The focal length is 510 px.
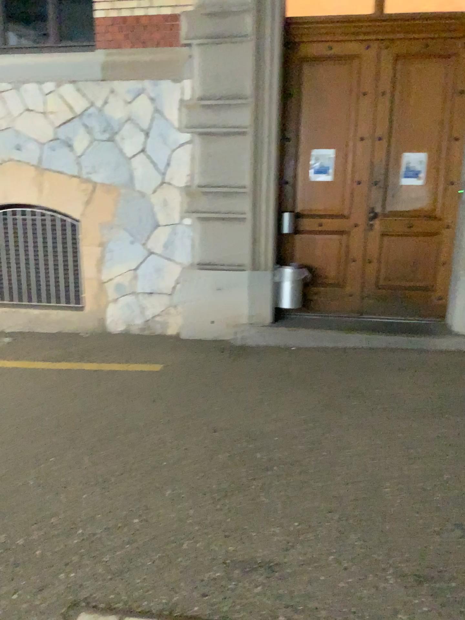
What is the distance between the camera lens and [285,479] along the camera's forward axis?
2.77 metres

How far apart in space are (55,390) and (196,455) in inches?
62.2

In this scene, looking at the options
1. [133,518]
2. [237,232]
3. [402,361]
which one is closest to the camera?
[133,518]

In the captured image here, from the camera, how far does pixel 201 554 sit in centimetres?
222

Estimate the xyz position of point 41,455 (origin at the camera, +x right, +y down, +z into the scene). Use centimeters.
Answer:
(-114, 91, 309)

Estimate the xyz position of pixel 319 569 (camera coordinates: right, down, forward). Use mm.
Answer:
(364, 1100, 2127)

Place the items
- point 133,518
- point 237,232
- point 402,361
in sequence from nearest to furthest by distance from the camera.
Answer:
point 133,518 → point 402,361 → point 237,232

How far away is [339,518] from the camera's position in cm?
244

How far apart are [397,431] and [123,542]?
1.82 m

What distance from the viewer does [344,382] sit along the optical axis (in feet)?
13.3

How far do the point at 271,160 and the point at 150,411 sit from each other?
101 inches

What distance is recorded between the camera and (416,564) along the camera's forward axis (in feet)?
7.02

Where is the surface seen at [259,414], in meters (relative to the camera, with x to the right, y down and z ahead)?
(0.19, 0.77, 3.56)

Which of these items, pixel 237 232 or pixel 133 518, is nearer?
pixel 133 518

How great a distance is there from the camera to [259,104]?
466 centimetres

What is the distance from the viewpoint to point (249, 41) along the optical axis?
4590 millimetres

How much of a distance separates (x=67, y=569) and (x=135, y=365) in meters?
2.48

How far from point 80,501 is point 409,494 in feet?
5.50

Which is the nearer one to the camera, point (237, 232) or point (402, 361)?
point (402, 361)

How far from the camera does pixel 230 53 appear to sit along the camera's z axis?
188 inches

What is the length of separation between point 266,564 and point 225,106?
3974 mm

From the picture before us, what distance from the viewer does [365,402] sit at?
12.1 ft
